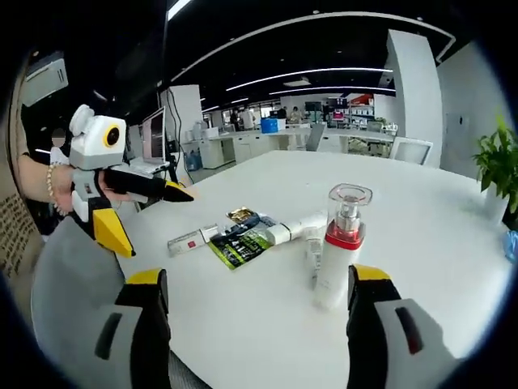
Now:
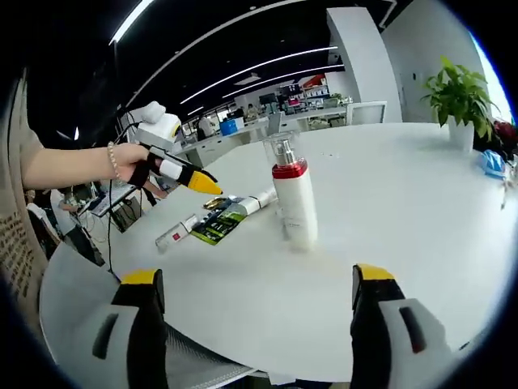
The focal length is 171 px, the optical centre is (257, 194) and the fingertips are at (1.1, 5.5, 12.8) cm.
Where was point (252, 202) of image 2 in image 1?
[282, 232]
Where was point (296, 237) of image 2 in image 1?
[322, 294]
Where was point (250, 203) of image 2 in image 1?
[281, 233]
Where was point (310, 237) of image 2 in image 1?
[337, 301]
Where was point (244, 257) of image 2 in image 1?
[261, 296]
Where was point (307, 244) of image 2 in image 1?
[330, 304]
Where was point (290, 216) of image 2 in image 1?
[326, 280]
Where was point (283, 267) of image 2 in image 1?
[299, 322]
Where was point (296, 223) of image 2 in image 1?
[329, 287]
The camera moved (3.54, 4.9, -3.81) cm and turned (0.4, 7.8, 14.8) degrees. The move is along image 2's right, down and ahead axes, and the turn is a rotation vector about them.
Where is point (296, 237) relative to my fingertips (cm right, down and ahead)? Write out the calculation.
Match in image 1: (322, 294)
Lens distortion: too large to triangulate
Depth ~ 22.5 cm
Right of the camera ~ 5.4 cm
Down from the camera ~ 5.9 cm
Offset = (right, down, depth) - fingertips = (5.4, 5.9, 22.5) - (1.1, 5.5, 12.8) = (4.3, 0.4, 9.7) cm
Between the fingers? no
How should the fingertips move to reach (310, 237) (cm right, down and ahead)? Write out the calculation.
Match in image 1: (337, 301)
Lens distortion: too large to triangulate
Depth ~ 22.2 cm
Right of the camera ~ 7.3 cm
Down from the camera ~ 5.9 cm
Offset = (right, down, depth) - fingertips = (7.3, 5.9, 22.2) - (1.1, 5.5, 12.8) = (6.2, 0.4, 9.4) cm
Between the fingers? no
